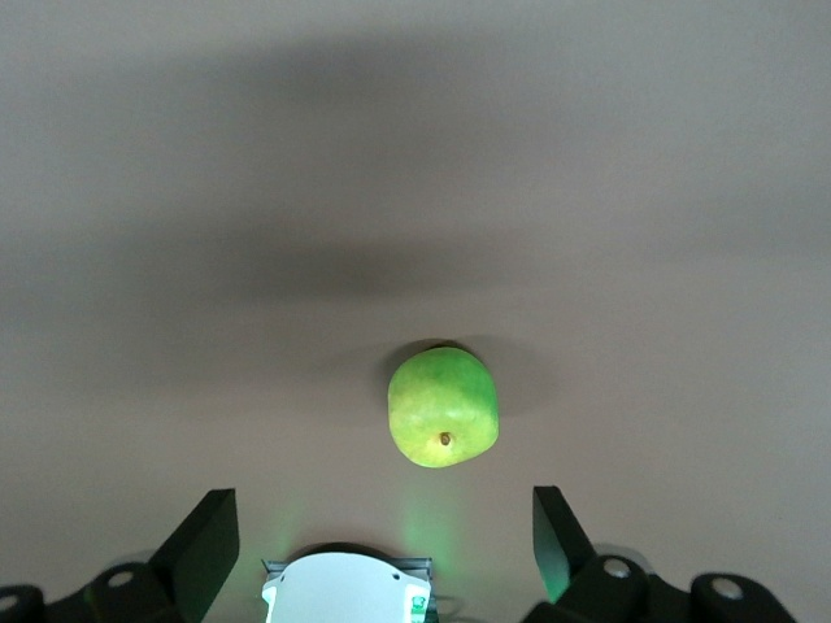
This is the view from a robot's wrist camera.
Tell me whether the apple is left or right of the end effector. Right
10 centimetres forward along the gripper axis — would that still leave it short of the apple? Yes
